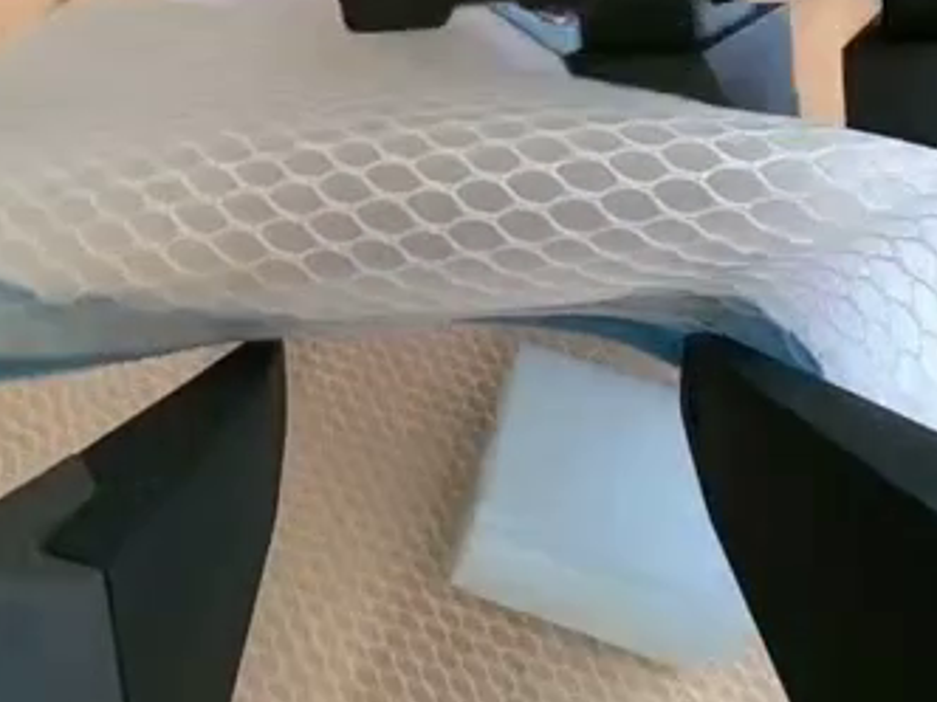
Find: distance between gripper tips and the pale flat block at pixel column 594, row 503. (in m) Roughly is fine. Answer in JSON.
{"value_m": 0.08}

